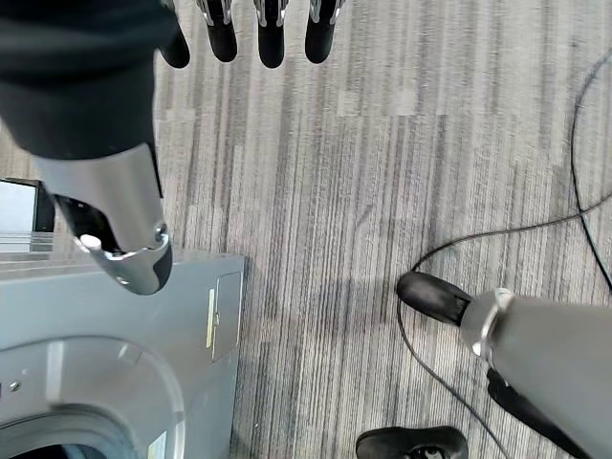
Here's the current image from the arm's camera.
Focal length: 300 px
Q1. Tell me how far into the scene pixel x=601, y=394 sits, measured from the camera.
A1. I'd estimate 0.183 metres.

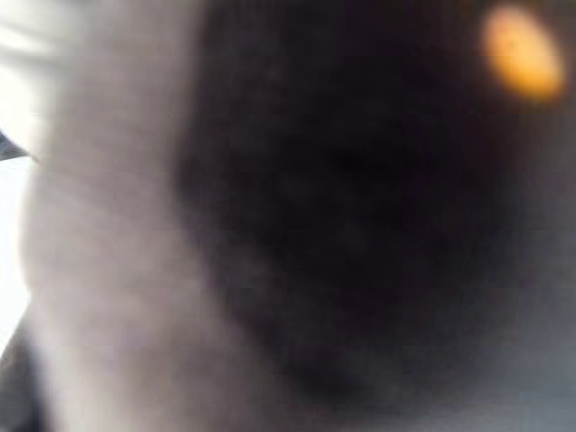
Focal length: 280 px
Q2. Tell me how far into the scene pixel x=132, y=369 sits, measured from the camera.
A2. I'd estimate 0.045 metres.

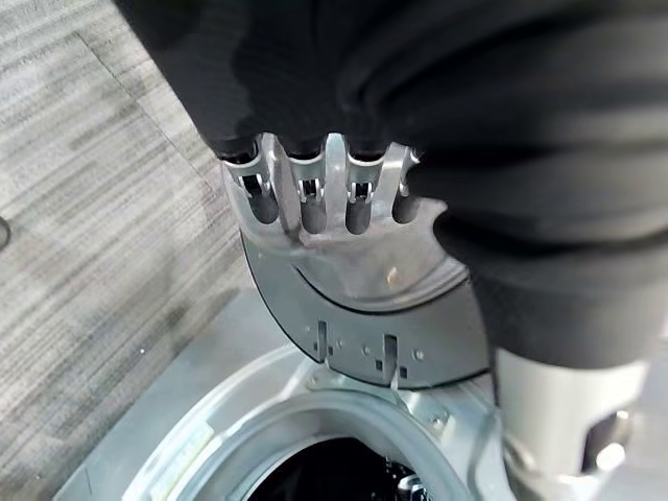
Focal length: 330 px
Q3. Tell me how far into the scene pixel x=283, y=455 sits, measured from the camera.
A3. I'd estimate 0.375 metres.

